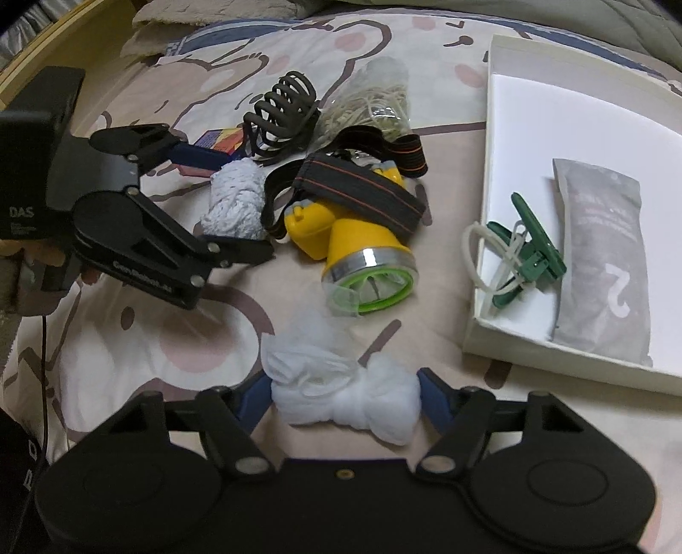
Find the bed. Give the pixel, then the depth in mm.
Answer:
[128, 362], 200 mm

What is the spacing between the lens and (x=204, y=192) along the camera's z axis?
0.847ft

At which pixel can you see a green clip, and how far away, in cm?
(533, 256), 14.6 cm

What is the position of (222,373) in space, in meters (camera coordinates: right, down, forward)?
(-0.076, 0.047, 0.180)

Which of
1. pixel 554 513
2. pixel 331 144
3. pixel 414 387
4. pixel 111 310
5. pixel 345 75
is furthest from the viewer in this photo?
pixel 345 75

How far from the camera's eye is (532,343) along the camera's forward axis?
111 millimetres

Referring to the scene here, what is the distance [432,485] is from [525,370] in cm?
12.5

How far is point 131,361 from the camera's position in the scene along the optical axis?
200mm

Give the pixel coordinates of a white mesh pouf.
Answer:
(345,405)

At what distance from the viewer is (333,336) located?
0.13 metres

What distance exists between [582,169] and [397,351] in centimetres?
17.8

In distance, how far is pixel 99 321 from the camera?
0.734 ft

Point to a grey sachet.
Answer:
[601,256]

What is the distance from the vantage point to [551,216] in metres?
0.17

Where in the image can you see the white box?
[490,128]

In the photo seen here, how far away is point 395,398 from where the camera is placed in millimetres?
119

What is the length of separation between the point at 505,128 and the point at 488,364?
0.645ft

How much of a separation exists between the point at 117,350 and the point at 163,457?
0.709ft

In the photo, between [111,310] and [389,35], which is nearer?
[111,310]

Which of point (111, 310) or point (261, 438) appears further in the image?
point (111, 310)

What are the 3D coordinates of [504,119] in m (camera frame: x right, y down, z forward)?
(0.137, -0.154, 0.221)

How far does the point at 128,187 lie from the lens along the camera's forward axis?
148 millimetres
